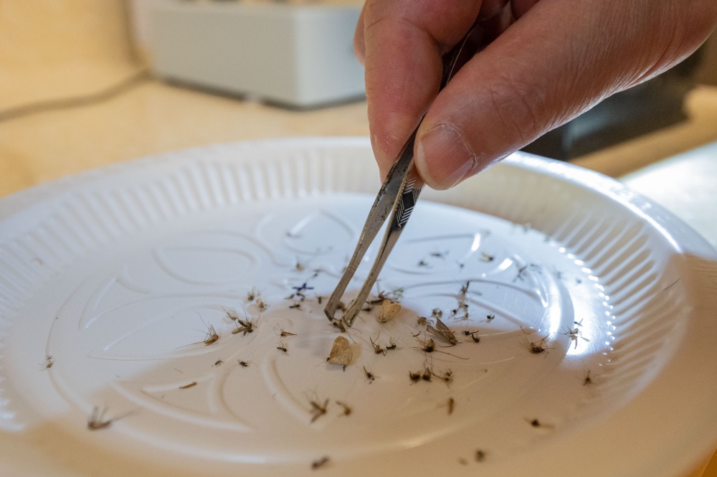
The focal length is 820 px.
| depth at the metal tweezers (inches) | 7.8 |
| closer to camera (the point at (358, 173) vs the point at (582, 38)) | point at (582, 38) |
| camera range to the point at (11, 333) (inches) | 7.9 |
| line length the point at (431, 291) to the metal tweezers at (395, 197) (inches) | 1.3 |
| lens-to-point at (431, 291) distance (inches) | 8.6 |
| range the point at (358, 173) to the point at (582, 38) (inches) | 4.8 |
